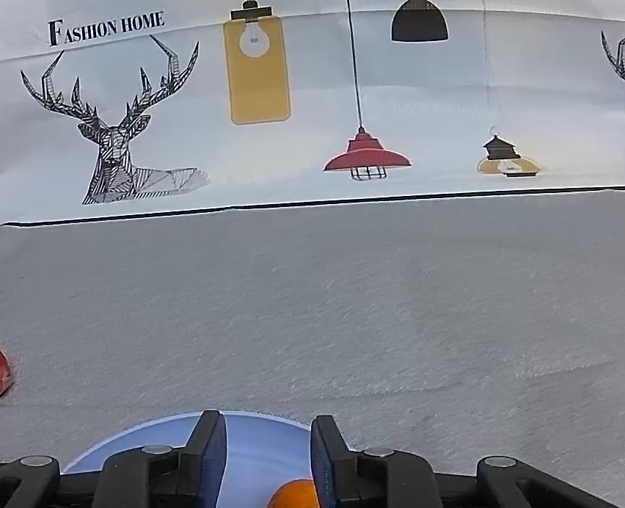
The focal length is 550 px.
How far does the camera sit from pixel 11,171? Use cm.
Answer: About 53.3 centimetres
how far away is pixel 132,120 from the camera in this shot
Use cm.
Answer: About 53.8 centimetres
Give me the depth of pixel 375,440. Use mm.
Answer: About 276 millimetres
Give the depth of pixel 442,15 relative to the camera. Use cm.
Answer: About 50.1 centimetres
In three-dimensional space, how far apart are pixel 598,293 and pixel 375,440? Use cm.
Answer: About 20.2 centimetres
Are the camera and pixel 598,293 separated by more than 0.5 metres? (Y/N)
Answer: N
